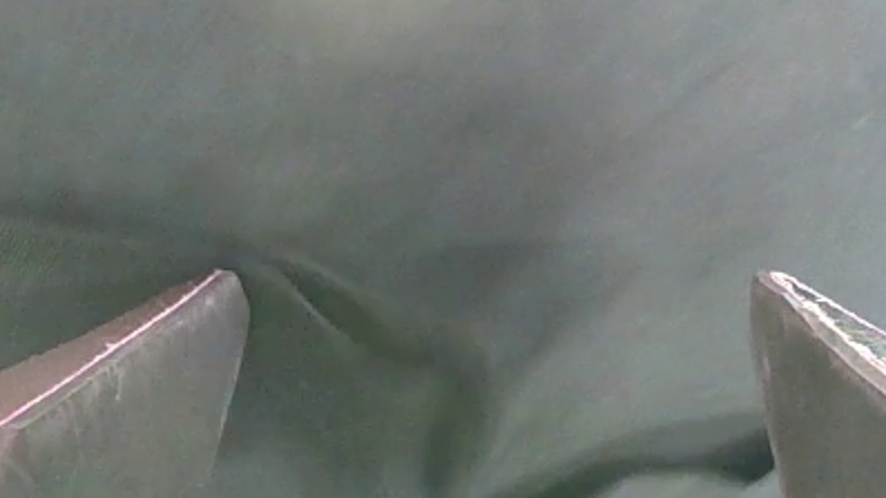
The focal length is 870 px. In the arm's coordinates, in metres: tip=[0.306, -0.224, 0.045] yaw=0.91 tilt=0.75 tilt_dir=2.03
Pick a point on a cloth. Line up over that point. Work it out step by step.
Cloth: pixel (543, 152)
Spot straight below the gripper: (436, 242)
Error right in the image ≈ 0.024 m
Error up in the image ≈ 0.017 m
Image right, in the arm's axes = (cos(yaw), sin(yaw)) = (cos(0.91), sin(0.91)) = (0.614, 0.790)
Image up, in the arm's axes = (-sin(yaw), cos(yaw)) = (-0.790, 0.614)
Move = error right × image right + error up × image up = 0.024 × (0.614, 0.790) + 0.017 × (-0.790, 0.614) = (0.001, 0.029) m
Goal = tip + move = (0.306, -0.224) + (0.001, 0.029) = (0.307, -0.195) m
Distance to move = √(0.001² + 0.029²) = 0.029 m
Lined up already (within 0.02 m)? 0.029 ≥ 0.02, so no
